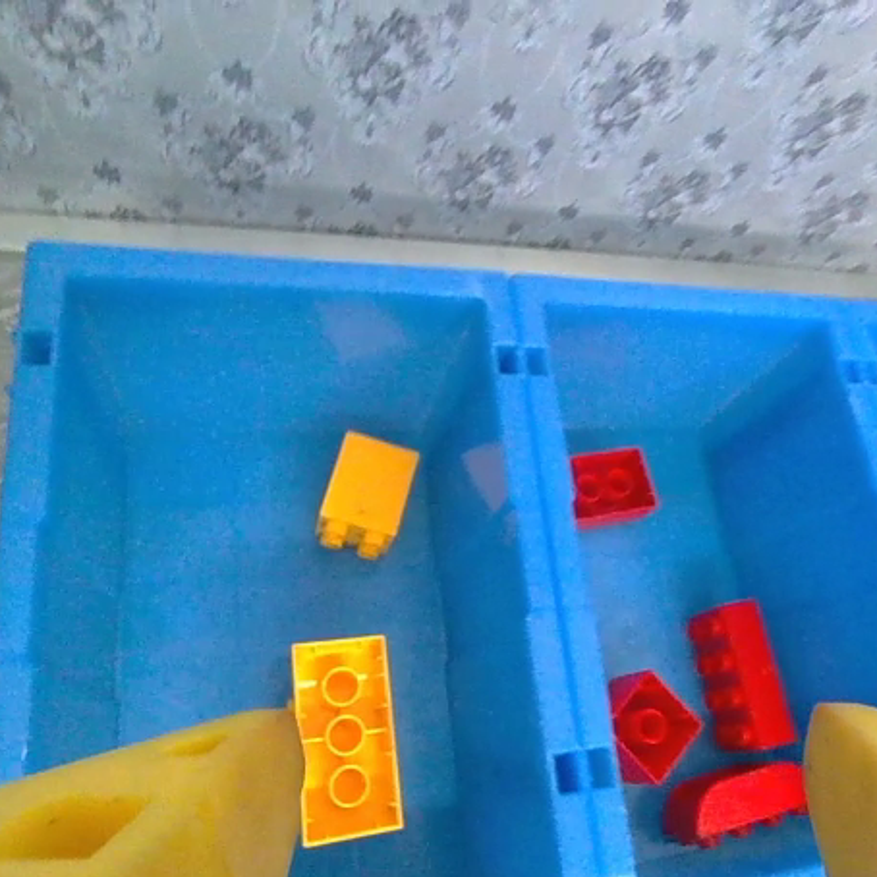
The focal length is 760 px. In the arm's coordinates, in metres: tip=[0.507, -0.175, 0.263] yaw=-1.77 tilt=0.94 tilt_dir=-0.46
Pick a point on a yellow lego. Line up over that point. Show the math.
Yellow lego: at (373, 472)
Spot straight below the gripper: (368, 794)
Error right in the picture ≈ -0.008 m
Error up in the picture ≈ 0.124 m
Picture right, in the arm's axes = (cos(yaw), sin(yaw)) = (cos(-1.77), sin(-1.77)) = (-0.198, -0.980)
Picture up, in the arm's axes = (-sin(yaw), cos(yaw)) = (0.980, -0.198)
Move = error right × picture right + error up × picture up = -0.008 × (-0.198, -0.980) + 0.124 × (0.980, -0.198) = (0.123, -0.017) m
New position = tip + move = (0.507, -0.175) + (0.123, -0.017) = (0.630, -0.192) m
Distance to move = √(0.123² + (-0.017)²) = 0.124 m
Lined up before moving (within 0.02 m)? 0.124 ≥ 0.02, so no
